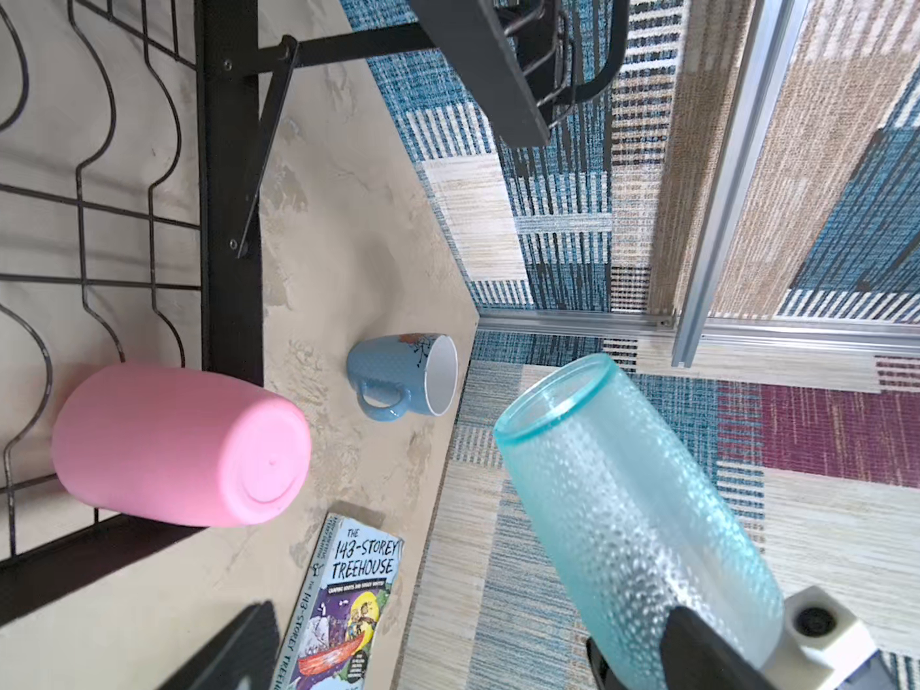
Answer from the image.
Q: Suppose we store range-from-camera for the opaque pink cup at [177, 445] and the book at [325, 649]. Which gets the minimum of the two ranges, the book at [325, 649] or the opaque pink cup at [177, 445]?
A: the opaque pink cup
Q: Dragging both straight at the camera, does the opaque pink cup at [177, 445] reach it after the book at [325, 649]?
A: no
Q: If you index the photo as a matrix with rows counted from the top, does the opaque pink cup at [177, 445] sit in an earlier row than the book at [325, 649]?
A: yes
